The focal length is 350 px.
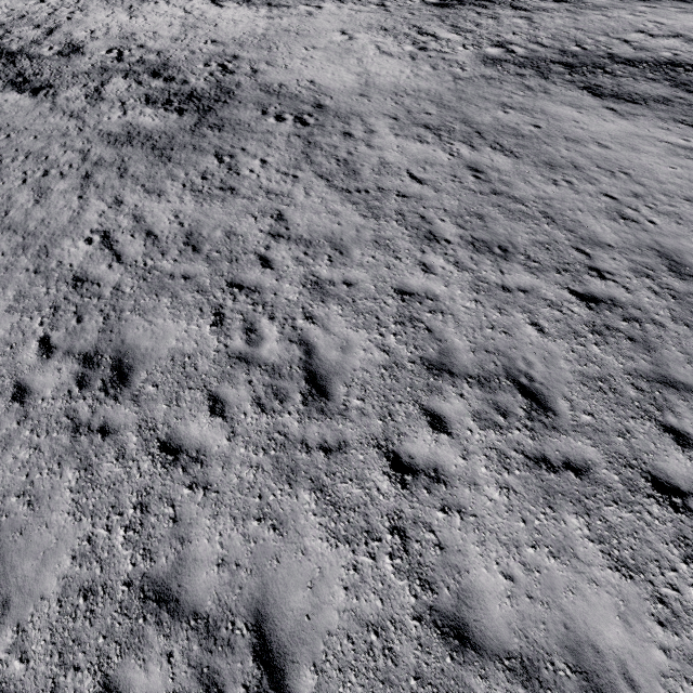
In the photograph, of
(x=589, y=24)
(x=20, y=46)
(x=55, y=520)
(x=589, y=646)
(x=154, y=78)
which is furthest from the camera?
(x=20, y=46)

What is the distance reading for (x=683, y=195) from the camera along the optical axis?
1009 centimetres

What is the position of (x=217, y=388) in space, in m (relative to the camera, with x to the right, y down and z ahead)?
(-2.56, 0.83, 6.86)

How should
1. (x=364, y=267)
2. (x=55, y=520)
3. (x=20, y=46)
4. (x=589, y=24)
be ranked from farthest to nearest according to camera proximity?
(x=20, y=46) > (x=589, y=24) > (x=364, y=267) > (x=55, y=520)

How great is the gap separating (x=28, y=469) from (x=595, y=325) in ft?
36.9

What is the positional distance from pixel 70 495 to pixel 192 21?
32834 mm

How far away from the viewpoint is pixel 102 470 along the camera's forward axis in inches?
235

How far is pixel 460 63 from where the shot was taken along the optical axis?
57.4 ft

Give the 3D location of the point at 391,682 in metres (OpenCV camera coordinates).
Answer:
(0.56, 4.16, 4.29)

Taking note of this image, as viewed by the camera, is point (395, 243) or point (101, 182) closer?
point (395, 243)

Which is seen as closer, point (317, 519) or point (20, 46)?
point (317, 519)

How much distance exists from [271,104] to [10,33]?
2512 centimetres

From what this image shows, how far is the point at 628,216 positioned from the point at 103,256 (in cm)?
1450

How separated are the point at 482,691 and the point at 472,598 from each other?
92 cm

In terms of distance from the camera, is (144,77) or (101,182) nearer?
(101,182)

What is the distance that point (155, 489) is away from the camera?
5.75 m

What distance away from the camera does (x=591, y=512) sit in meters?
5.31

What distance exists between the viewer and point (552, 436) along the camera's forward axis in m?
6.03

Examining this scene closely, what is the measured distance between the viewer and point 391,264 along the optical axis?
8.80 m

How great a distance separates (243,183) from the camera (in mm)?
11414

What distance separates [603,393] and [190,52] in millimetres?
26801

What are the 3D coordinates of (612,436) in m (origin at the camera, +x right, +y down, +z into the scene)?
(4.59, 1.56, 5.99)

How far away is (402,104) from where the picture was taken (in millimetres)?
14727
